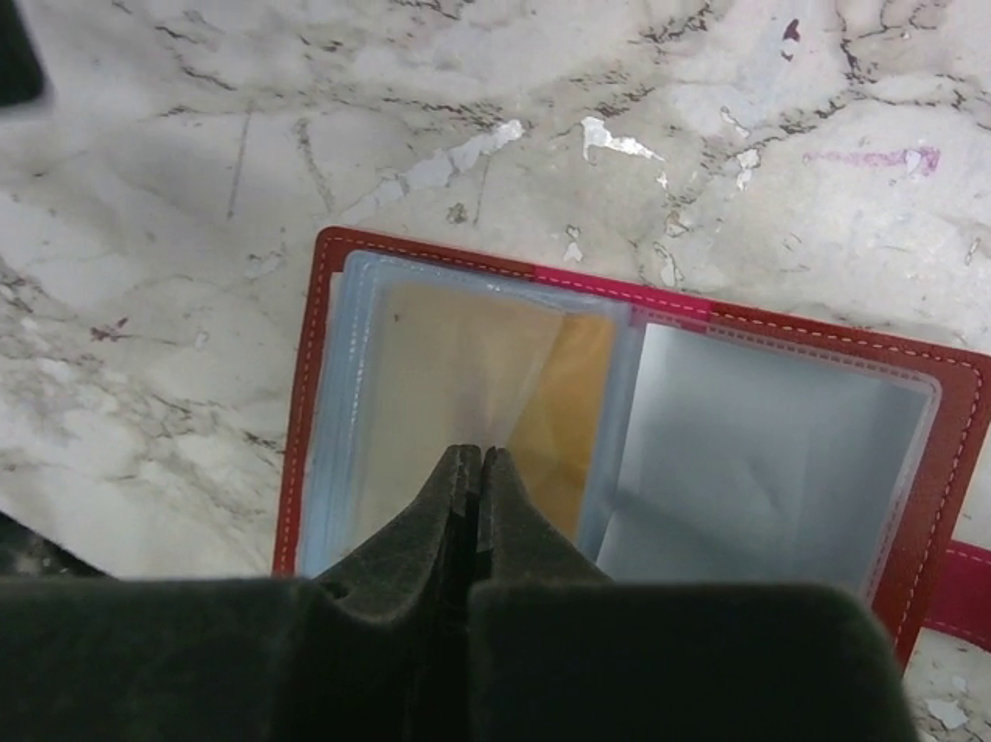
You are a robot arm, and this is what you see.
Query: How far apart sideways are the gripper tips and the card holder at (758,458), and in what direction?
Result: 5.9 centimeters to the right, roughly.
Query: From where this photo was taken, how far away is the card holder at (758,458)?
Result: Depth: 14.5 centimeters.
